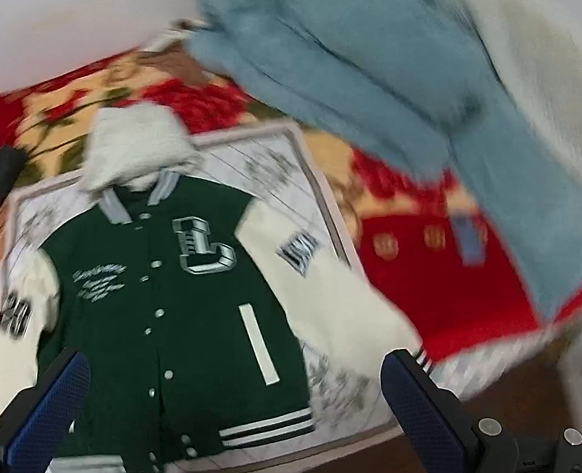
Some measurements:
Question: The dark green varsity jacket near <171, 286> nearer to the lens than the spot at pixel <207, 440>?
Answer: no

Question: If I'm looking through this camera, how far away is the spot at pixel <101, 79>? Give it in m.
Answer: 1.082 metres from the camera.

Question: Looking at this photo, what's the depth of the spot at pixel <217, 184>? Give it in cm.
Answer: It's roughly 84.9 centimetres from the lens.

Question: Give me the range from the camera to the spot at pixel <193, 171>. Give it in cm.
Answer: Roughly 87.8 centimetres.

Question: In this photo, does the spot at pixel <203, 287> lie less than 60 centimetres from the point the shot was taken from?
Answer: no

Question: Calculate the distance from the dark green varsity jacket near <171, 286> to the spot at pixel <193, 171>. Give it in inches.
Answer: Approximately 13.1 inches.

